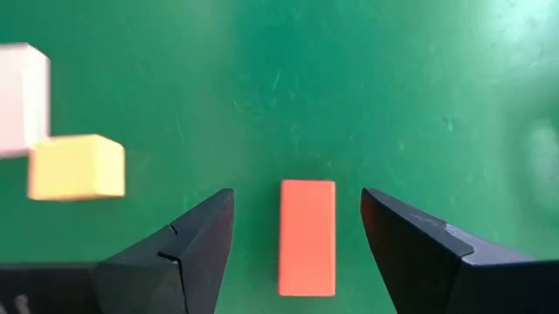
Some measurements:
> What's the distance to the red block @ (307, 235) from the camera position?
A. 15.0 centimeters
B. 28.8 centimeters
A.
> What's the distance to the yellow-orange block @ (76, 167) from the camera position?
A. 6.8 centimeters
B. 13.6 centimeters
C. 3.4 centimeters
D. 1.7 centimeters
B.
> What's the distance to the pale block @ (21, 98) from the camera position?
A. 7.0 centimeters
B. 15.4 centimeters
B.
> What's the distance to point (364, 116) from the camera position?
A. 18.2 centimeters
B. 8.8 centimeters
A.
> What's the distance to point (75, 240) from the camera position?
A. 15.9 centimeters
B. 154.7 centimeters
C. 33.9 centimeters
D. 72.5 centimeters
A.
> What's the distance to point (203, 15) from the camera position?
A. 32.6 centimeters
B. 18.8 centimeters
B.
